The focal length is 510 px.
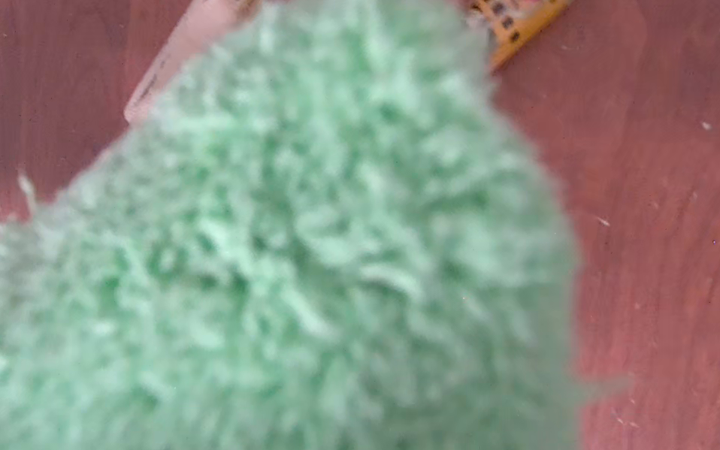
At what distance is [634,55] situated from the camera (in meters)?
0.186

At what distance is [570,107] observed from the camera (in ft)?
0.629

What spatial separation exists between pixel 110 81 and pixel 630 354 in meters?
0.243

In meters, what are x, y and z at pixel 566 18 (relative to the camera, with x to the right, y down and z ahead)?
(0.068, -0.066, 0.189)

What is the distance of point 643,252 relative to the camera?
193mm

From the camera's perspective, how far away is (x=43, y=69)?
23.9 cm

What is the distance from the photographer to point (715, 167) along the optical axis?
0.186m

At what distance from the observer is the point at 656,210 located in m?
0.191

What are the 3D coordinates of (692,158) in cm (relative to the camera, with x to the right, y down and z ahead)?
(10.5, -2.0, 18.7)

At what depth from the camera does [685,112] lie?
186 mm

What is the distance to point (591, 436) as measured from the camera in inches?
8.00

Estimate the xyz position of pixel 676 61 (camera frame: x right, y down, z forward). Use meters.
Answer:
(0.099, -0.049, 0.184)

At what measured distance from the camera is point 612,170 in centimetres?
19.1

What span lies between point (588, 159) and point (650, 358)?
68 mm
